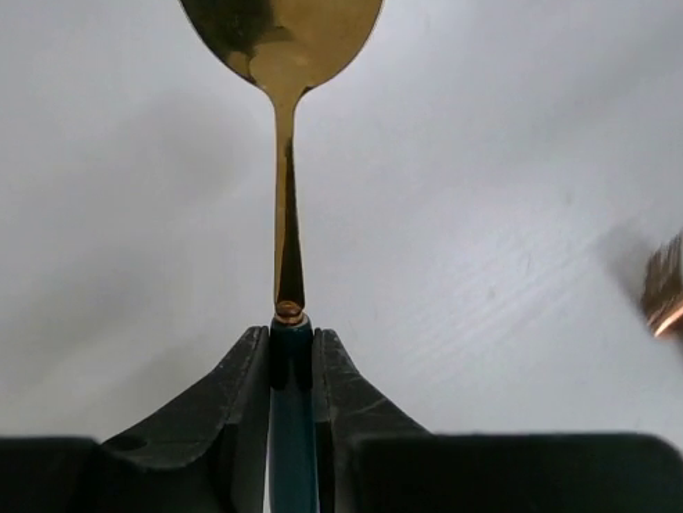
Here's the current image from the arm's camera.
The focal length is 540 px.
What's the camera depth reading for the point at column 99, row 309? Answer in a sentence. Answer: The point at column 99, row 309 sits about 20.9 cm away.
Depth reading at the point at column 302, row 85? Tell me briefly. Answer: 11.3 cm from the camera.
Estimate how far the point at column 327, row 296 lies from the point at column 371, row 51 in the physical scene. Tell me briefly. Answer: Approximately 10.2 cm.
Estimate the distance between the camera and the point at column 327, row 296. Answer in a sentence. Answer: It's 23.2 cm away.
